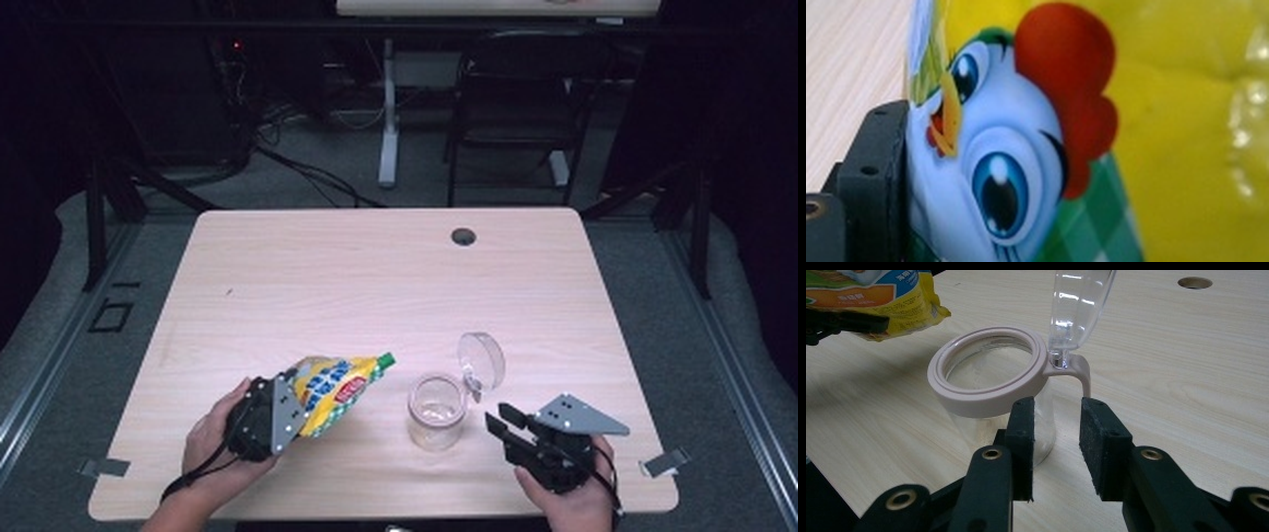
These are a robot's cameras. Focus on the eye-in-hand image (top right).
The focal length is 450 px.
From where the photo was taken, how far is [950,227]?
75 millimetres

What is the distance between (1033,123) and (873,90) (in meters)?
0.237

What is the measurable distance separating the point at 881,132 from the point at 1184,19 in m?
0.067

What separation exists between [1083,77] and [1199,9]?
15mm

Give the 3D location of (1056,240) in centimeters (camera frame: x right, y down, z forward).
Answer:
(0.2, 1.5, 6.2)

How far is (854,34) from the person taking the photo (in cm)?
31.5

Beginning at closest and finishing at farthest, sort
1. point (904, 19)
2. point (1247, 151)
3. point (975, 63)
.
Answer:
1. point (1247, 151)
2. point (975, 63)
3. point (904, 19)

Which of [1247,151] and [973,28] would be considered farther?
[973,28]

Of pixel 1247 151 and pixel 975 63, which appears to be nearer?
pixel 1247 151

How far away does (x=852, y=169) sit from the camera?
0.082 metres

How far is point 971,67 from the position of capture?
0.070m

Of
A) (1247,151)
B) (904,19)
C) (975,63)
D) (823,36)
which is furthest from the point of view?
(823,36)

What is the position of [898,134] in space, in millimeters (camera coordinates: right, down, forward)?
(-31, 1, 96)

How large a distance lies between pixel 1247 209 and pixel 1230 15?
20 millimetres

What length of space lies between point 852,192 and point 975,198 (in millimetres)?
26

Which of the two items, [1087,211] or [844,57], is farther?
[844,57]

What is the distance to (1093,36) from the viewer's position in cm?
5.8

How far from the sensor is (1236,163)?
0.164ft

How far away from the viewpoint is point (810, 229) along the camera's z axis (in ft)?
0.223

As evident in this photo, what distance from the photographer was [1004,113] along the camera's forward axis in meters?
0.066

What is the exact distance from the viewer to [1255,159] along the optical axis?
1.94 inches

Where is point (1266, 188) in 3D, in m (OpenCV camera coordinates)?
(0.022, 0.006, 0.049)
